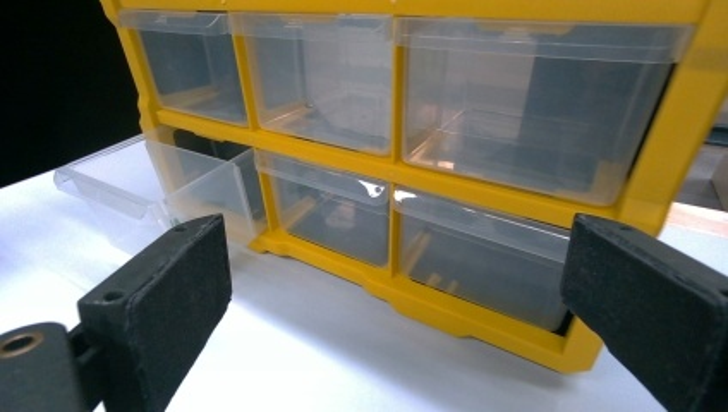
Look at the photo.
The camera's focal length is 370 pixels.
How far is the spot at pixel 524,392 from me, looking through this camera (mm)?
approx. 226 millimetres
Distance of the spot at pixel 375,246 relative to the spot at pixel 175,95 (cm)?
approx. 21.7 centimetres
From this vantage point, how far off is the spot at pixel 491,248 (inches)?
approx. 9.0 inches
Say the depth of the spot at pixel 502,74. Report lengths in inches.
approx. 7.0 inches
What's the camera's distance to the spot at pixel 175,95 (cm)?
approx. 32.2 centimetres
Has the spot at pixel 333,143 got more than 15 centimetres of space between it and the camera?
yep
